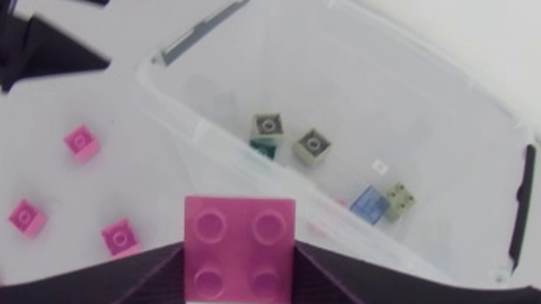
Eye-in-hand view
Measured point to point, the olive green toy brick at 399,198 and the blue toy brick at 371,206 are 3.5 centimeters apart.
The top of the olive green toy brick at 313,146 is 2.5 centimeters above the table.
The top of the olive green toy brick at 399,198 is 2.4 centimeters above the table.
